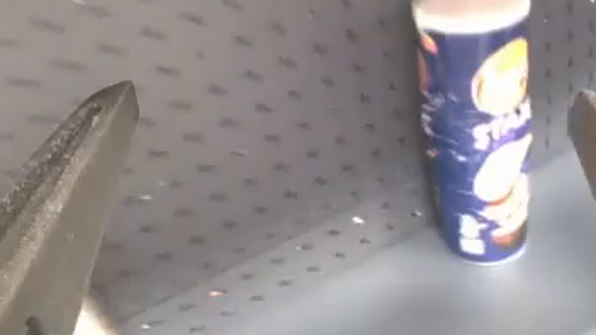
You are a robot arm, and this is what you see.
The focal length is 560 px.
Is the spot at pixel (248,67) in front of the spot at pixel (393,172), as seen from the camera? Yes.
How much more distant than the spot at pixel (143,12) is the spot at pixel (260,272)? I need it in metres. 0.120 m.
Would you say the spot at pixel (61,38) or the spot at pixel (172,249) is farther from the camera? The spot at pixel (172,249).
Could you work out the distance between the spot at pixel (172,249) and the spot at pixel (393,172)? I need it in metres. 0.179 m.
